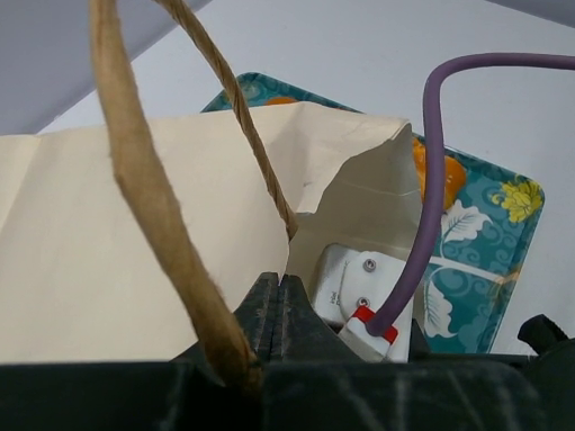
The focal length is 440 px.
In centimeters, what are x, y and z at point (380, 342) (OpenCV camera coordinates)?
(3.5, 4.8, 16.2)

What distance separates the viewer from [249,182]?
0.218m

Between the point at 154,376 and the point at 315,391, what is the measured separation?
0.041 feet

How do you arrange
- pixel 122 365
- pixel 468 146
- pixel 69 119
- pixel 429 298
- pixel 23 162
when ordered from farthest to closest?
1. pixel 69 119
2. pixel 468 146
3. pixel 429 298
4. pixel 23 162
5. pixel 122 365

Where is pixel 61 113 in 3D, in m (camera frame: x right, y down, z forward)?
(-0.281, -0.127, 0.555)

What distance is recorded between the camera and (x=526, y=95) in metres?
0.537

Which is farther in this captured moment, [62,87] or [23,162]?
[62,87]

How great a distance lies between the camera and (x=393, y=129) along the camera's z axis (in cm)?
18.9

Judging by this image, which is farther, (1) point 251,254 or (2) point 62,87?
(2) point 62,87

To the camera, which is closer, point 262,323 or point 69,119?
point 262,323

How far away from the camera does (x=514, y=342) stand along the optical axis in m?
0.363

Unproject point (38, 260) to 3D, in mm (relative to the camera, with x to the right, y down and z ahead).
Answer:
(-157, 29, 278)

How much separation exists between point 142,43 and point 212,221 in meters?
0.490

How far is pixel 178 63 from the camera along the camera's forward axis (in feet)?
1.958

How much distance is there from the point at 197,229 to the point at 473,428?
0.204 metres

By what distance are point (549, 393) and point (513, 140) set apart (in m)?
0.420

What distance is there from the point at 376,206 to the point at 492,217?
0.921 feet

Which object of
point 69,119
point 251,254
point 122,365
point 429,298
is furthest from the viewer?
point 69,119

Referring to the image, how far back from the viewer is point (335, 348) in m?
0.083

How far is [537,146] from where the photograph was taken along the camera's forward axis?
1.601 ft

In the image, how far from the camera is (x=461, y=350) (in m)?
0.361

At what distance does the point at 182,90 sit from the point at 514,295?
44.5 centimetres

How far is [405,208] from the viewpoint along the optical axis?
0.724 ft
